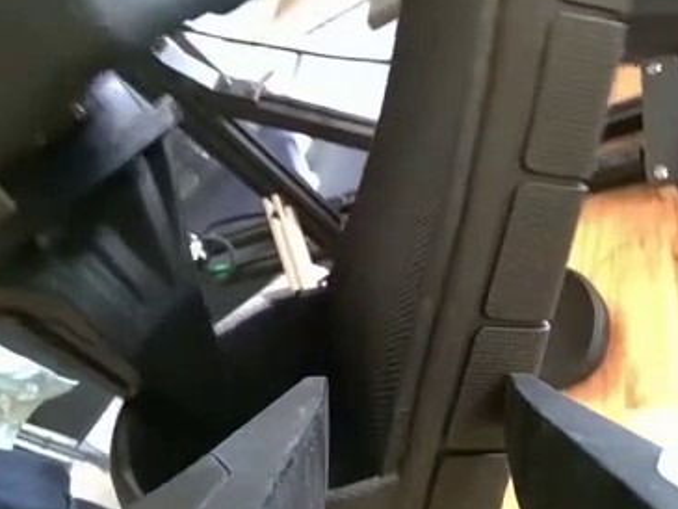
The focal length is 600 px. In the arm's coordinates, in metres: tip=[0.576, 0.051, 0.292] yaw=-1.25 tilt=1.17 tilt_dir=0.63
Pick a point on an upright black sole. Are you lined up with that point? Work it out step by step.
Upright black sole: pixel (478, 223)
Going straight down, the gripper lands at: (425, 401)
Offset right in the image ~ 0.023 m
Offset up in the image ~ 0.016 m
Image right, in the arm's axes = (cos(yaw), sin(yaw)) = (cos(-1.25), sin(-1.25)) = (0.315, -0.949)
Image up, in the arm's axes = (-sin(yaw), cos(yaw)) = (0.949, 0.315)
Move = offset right * image right + offset up * image up = 0.023 * (0.315, -0.949) + 0.016 * (0.949, 0.315) = (0.022, -0.017) m
Goal = tip + move = (0.576, 0.051) + (0.022, -0.017) = (0.598, 0.034) m
Distance to move = sqrt(0.022**2 + (-0.017)**2) = 0.028 m
Lined up (within 0.02 m)? 0.028 >= 0.02, so no
